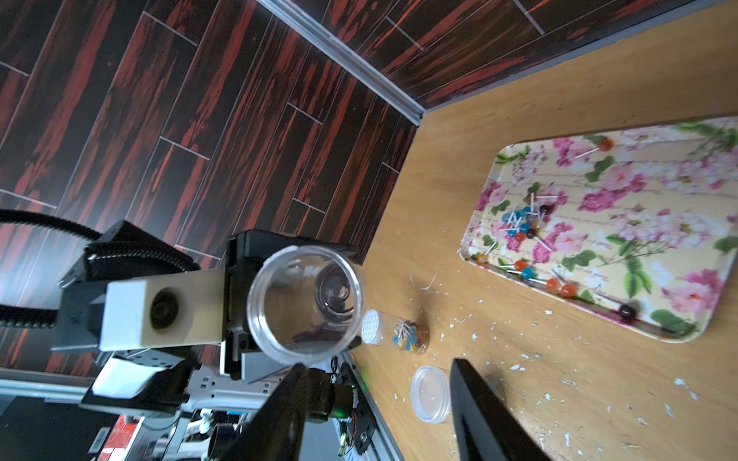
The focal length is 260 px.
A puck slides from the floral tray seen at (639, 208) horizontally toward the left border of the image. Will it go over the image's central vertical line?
Yes.

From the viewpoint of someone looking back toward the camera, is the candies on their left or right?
Left.

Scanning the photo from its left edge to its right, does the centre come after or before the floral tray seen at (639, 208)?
Before.

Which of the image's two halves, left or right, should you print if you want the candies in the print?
Right.

